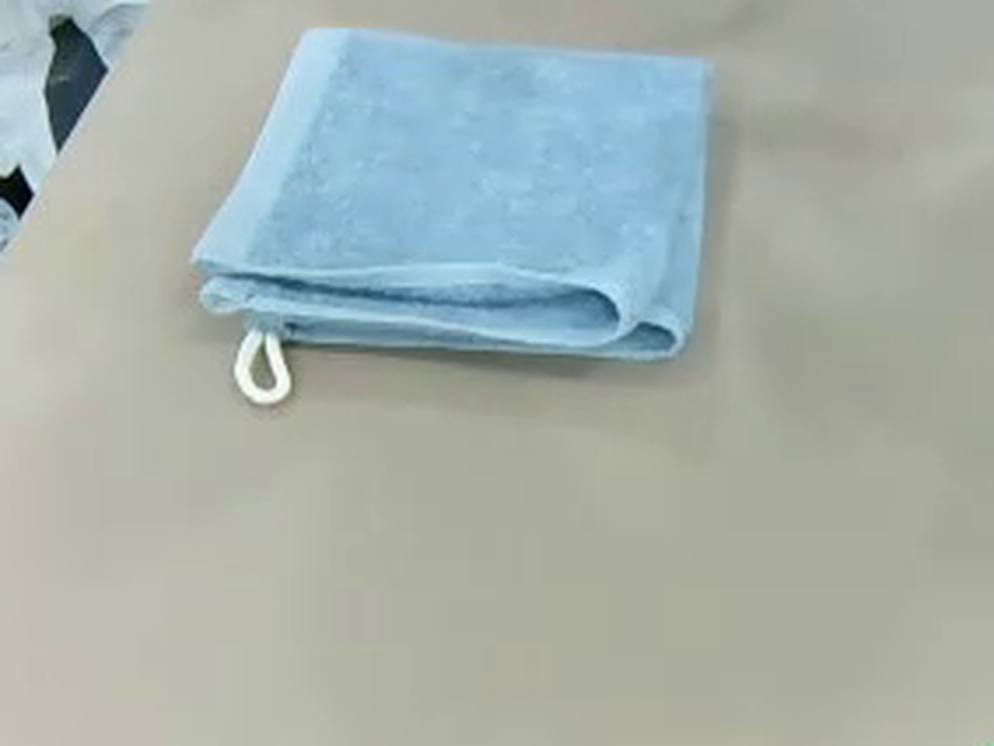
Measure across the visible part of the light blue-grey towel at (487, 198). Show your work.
True size: about 19.8 cm
Endpoints: (238, 179), (702, 215)
Size in the image = sqrt((702 - 238)^2 + (215 - 179)^2) = 465 px
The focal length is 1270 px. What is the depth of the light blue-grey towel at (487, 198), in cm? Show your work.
Depth = focal length * true size / size in the image = 1270 * 19.8 / 465 = 54.1 cm
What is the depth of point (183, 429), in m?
0.446
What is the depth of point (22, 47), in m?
1.292
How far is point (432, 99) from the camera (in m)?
0.556
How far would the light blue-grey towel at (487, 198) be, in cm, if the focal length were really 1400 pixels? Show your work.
Depth = focal length * true size / size in the image = 1400 * 19.8 / 465 = 59.6 cm
